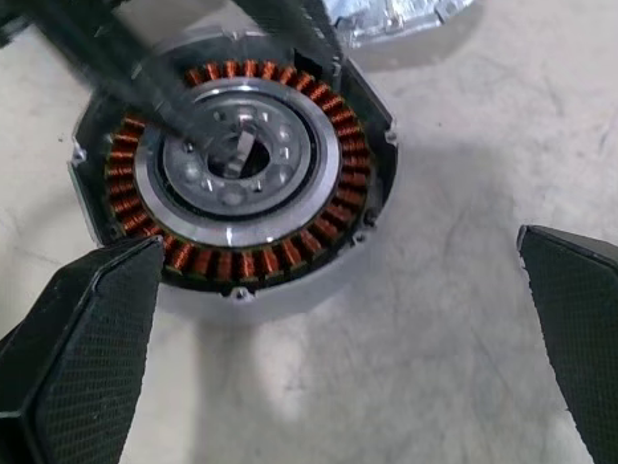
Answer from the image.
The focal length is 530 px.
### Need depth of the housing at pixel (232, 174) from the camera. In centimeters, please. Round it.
about 15 centimeters

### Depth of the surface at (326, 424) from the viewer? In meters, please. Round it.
about 0.14 meters

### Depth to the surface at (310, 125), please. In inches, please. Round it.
about 6 inches

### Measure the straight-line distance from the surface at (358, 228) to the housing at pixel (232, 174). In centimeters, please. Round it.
about 4 centimeters

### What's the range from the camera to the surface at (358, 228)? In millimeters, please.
about 145 millimeters

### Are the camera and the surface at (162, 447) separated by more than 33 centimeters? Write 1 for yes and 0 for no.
0

